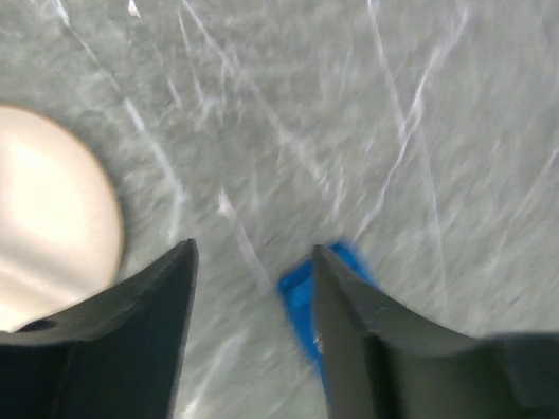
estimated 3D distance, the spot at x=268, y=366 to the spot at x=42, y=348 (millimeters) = 328
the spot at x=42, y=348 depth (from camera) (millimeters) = 52
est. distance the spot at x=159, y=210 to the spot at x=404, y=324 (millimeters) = 298
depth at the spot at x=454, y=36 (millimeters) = 464
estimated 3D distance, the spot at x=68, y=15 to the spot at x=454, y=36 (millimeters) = 397
